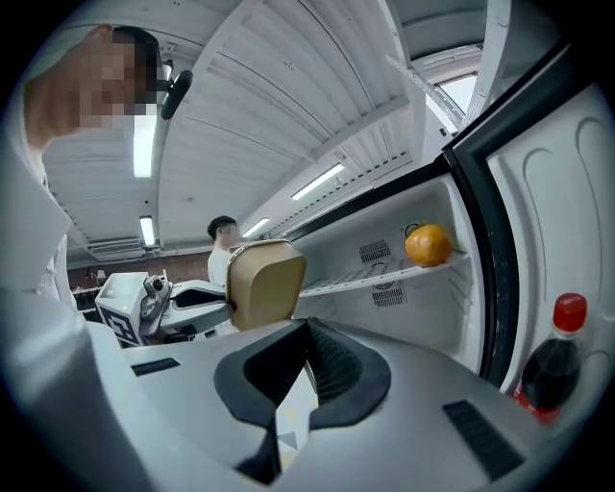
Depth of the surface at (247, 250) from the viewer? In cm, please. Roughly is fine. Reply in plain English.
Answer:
Around 17 cm.
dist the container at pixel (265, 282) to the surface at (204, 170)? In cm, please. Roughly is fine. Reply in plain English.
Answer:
Roughly 246 cm.
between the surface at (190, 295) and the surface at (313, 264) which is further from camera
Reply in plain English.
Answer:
The surface at (313, 264).
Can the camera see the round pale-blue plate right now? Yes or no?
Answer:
no
